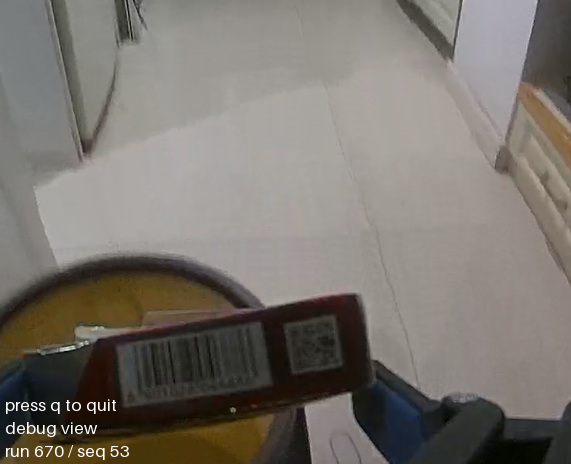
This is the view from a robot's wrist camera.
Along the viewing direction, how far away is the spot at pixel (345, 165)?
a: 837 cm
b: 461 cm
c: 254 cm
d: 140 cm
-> d
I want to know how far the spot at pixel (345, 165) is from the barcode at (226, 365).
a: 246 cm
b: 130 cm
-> b
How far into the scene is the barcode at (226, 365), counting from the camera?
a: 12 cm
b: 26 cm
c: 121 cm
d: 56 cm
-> a
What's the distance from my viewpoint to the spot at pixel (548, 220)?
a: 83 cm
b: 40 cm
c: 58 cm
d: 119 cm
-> d
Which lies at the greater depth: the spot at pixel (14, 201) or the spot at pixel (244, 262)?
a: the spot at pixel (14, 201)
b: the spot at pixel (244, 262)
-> b
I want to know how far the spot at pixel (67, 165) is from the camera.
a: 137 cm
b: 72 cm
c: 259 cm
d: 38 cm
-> a
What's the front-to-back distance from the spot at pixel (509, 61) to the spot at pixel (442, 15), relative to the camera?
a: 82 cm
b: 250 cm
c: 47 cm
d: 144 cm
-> c
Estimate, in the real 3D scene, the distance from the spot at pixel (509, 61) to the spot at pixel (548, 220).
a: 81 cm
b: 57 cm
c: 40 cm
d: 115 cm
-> c
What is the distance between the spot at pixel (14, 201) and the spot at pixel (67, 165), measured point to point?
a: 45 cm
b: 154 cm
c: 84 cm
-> c
